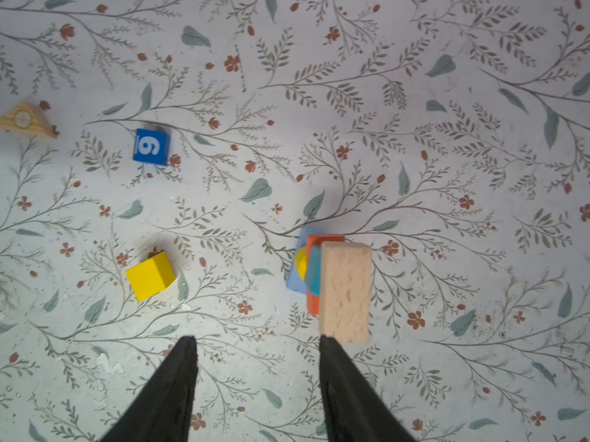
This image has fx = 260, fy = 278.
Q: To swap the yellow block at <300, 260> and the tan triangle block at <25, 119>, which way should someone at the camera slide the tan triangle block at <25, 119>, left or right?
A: right
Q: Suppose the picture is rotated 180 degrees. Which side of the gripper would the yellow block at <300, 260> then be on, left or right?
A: left
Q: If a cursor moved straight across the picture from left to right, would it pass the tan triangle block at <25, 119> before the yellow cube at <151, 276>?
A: yes
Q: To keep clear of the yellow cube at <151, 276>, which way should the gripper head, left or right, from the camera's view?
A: right
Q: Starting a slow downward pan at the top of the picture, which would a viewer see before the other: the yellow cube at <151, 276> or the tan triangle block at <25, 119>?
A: the tan triangle block
